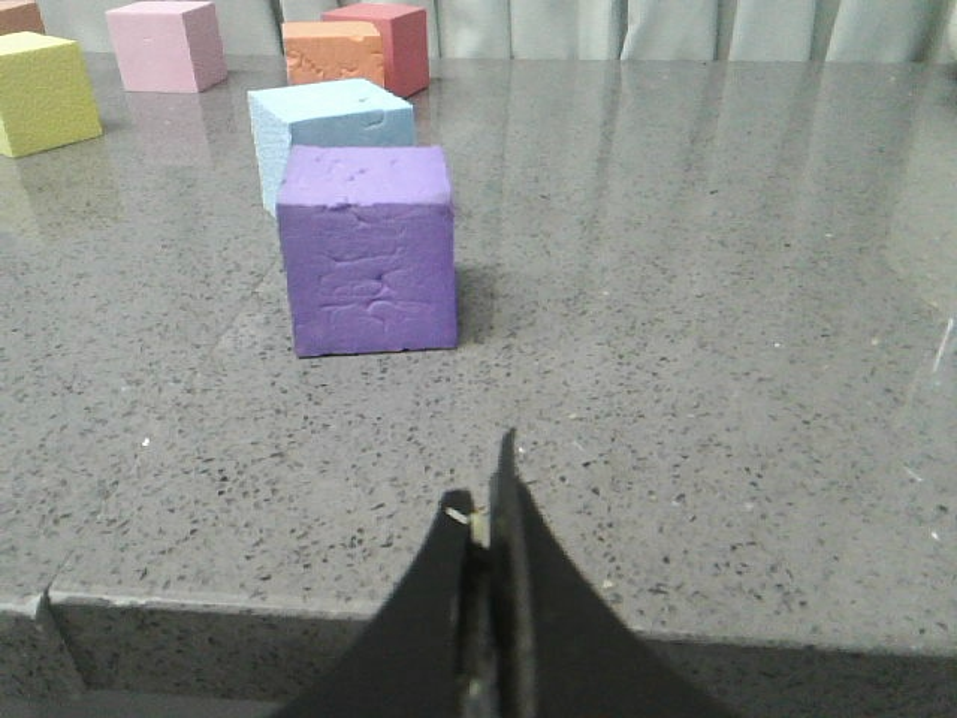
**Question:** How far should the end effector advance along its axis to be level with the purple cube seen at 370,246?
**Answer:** Around 147 millimetres to go.

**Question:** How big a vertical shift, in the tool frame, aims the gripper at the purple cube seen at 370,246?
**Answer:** Move 14 millimetres up.

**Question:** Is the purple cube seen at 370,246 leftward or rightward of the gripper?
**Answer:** Pretty sure it's left.

